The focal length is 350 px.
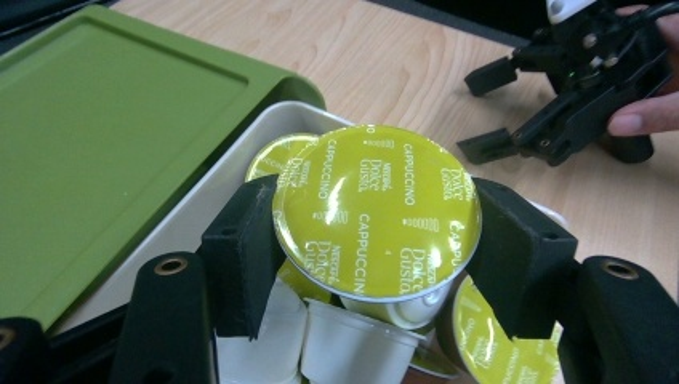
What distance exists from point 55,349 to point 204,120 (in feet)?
0.313

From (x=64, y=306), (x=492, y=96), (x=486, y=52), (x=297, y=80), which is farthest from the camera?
(x=486, y=52)

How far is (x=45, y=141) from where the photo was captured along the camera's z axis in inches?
5.30

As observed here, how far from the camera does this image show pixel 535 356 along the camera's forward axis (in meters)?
0.140

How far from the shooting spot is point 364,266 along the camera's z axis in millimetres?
83

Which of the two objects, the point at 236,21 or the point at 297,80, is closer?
the point at 297,80

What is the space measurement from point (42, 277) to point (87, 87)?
0.090 meters

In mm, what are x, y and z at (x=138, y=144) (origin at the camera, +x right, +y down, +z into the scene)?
(-77, -18, 132)

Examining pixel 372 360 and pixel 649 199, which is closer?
pixel 372 360

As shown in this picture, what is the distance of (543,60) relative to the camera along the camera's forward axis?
272 mm

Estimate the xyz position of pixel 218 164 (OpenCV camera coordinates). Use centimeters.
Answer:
(-4.9, -1.1, 13.9)

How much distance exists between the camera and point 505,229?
0.270ft

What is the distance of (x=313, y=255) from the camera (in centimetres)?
8.6

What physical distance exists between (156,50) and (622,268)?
0.626 feet

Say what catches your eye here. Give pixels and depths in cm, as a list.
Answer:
- coffee capsule (377, 210): 9.0 cm
- white tray (241, 151): 14.8 cm

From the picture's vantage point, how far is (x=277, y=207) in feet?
0.305

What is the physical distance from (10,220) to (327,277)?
0.367 ft

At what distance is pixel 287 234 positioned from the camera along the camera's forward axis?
8.9 cm
